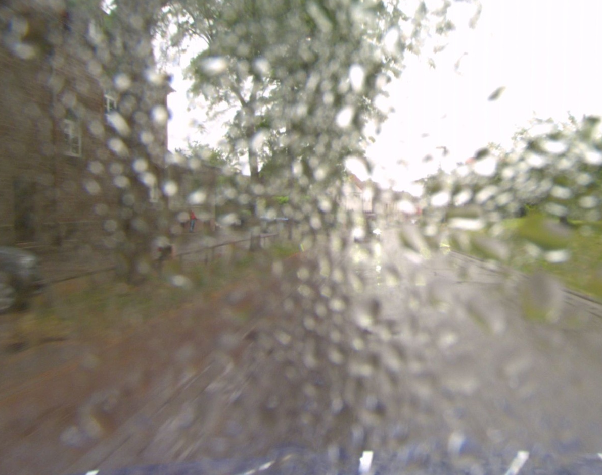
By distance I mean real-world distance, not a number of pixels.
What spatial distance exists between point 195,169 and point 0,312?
2904 centimetres

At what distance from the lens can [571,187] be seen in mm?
17399

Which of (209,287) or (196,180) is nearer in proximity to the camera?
(209,287)

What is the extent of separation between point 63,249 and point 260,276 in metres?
11.7

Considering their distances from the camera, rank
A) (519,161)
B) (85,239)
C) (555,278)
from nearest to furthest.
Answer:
(555,278) < (519,161) < (85,239)

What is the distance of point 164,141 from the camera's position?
101ft

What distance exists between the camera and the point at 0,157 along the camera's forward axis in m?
18.3

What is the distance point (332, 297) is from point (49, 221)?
1561cm

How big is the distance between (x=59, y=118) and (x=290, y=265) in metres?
12.6

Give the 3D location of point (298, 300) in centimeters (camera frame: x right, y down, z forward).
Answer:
(5, 128, 952)

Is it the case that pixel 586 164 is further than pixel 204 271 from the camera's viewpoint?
Yes

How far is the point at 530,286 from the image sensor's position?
10559mm

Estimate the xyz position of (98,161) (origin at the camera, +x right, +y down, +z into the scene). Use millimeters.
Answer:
(-9529, -3765, 24088)

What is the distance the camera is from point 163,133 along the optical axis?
30.9 metres

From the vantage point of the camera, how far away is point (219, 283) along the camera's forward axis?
37.0 ft

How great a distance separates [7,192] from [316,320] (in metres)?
15.6

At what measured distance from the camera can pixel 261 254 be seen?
57.4 feet

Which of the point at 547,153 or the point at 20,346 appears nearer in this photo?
the point at 20,346

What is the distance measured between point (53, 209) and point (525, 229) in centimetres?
2115

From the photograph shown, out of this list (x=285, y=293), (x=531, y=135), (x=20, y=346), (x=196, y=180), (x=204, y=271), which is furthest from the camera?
(x=196, y=180)

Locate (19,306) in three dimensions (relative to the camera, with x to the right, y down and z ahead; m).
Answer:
(-4.33, 1.08, 8.11)

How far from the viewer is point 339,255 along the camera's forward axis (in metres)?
20.6

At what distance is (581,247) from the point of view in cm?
1363
